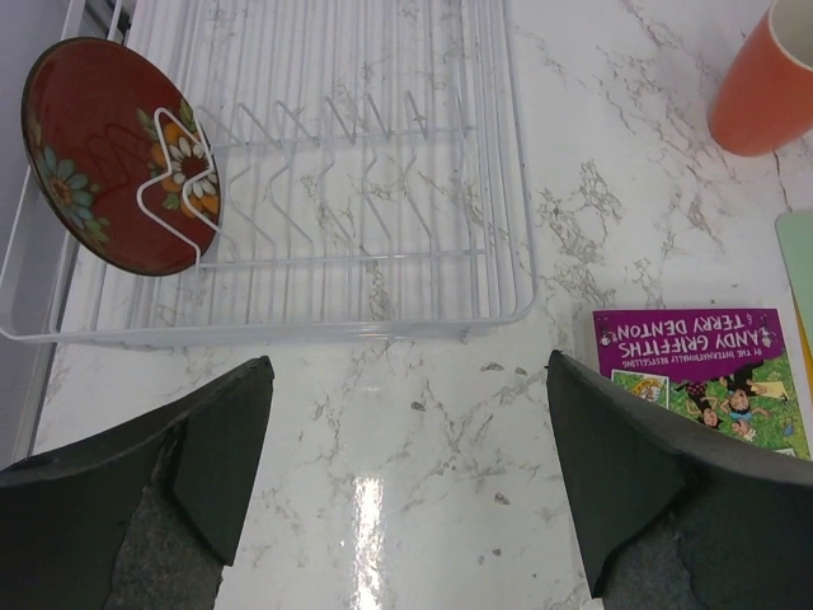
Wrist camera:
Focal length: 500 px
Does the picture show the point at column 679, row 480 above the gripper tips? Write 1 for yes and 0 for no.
0

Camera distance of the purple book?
33.3 centimeters

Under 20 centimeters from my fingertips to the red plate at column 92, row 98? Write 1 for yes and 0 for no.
0

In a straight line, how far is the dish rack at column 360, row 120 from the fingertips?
34.8 centimeters

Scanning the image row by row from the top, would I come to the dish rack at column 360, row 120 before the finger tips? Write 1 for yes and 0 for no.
1

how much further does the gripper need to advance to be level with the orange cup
25.1 centimeters

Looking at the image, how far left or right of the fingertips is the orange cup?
right 25.2 centimeters

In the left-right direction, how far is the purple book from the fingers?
right 20.4 centimeters

